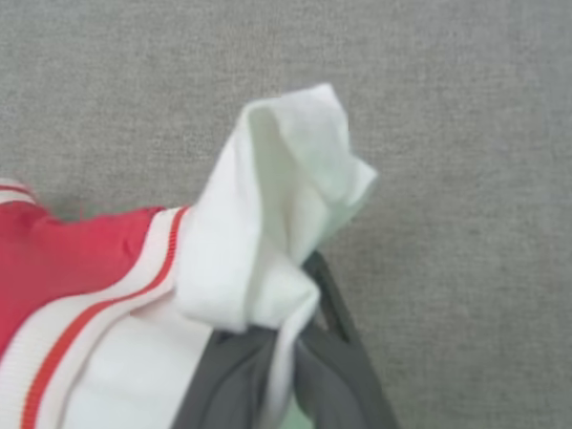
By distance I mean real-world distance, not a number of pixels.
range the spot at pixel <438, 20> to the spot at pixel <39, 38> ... 19 cm.
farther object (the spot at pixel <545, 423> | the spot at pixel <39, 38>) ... The spot at pixel <39, 38>.
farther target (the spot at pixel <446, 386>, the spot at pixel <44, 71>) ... The spot at pixel <44, 71>.
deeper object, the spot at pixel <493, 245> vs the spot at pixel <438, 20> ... The spot at pixel <438, 20>.
